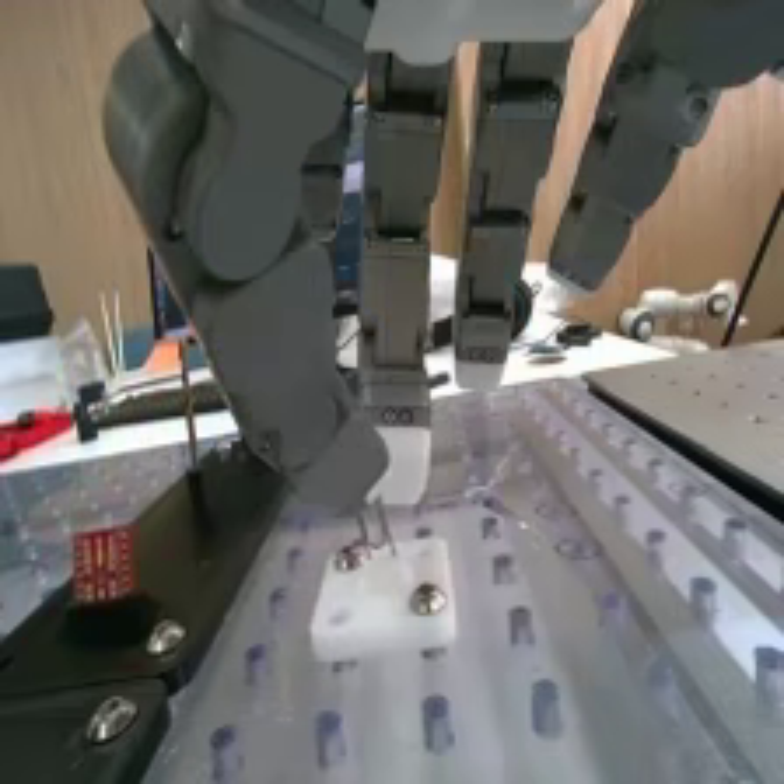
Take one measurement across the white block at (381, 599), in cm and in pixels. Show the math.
Real span ≈ 3.9 cm
Endpoints: (317, 609), (452, 589)
Span in pixels = √((452 - 317)² + (609 - 589)²) = 136 px
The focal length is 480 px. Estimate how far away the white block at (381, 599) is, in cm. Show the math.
Distance from the camera = focal length · real span / span in pixels = 480 · 3.9 / 136 = 13.8 cm
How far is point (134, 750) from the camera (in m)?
0.103
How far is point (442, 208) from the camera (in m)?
2.582
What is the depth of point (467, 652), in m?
0.124
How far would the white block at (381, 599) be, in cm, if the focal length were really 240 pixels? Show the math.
Distance from the camera = focal length · real span / span in pixels = 240 · 3.9 / 136 = 6.9 cm
